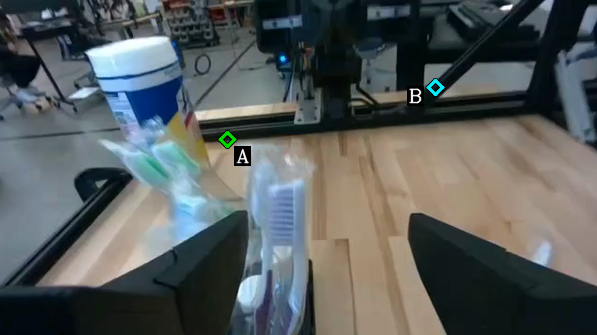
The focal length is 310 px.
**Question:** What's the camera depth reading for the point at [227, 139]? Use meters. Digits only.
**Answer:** 0.688

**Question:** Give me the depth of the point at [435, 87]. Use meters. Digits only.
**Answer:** 0.613

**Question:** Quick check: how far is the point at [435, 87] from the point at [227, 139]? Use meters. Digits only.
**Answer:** 0.454

